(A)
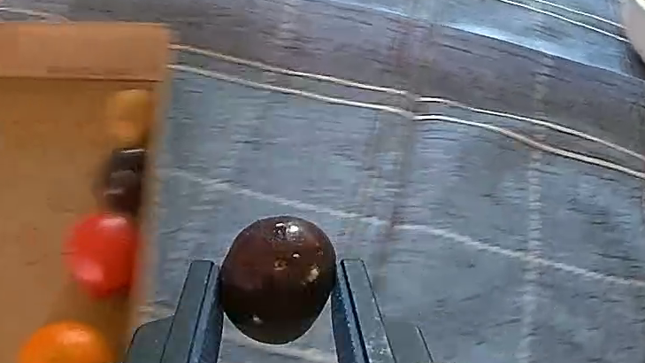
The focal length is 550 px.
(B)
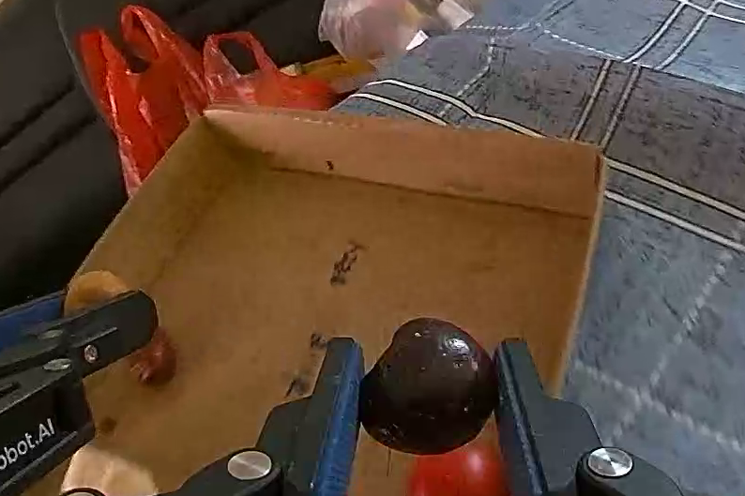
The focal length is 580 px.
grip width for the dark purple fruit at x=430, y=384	2.5 centimeters
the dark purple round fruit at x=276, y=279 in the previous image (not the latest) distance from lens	11.0 centimeters
